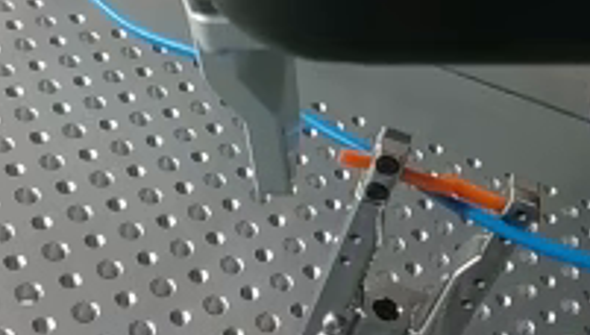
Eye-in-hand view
The orange-tabbed fork clip at (356, 242) has a depth from the camera of 17.5 centimetres.
The scene depth at the surface at (500, 210) is 16.2 centimetres.
The camera is separated from the surface at (421, 77) by 46.4 centimetres.
The surface at (127, 207) is at a depth of 35.4 centimetres.
By my estimate, the surface at (227, 307) is 33.2 centimetres from the camera.
Checking the surface at (380, 186) against the surface at (104, 157), the one with less depth is the surface at (380, 186).
